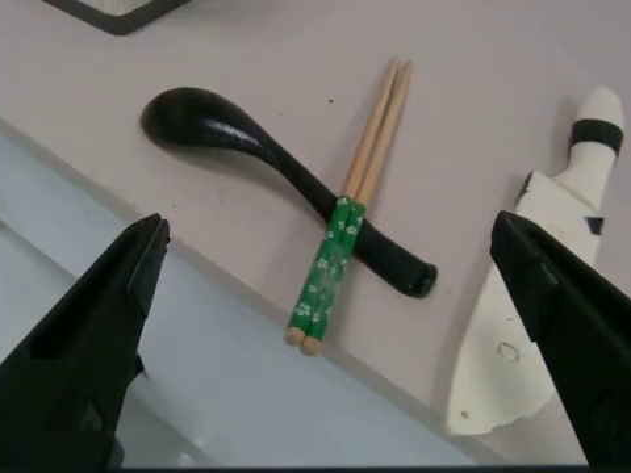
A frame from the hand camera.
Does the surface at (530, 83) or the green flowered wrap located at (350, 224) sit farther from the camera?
The surface at (530, 83)

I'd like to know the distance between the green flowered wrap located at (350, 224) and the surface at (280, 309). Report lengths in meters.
0.047 meters

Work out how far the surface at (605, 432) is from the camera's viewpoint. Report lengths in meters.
0.079 meters

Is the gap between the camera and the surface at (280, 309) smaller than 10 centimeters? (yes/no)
No

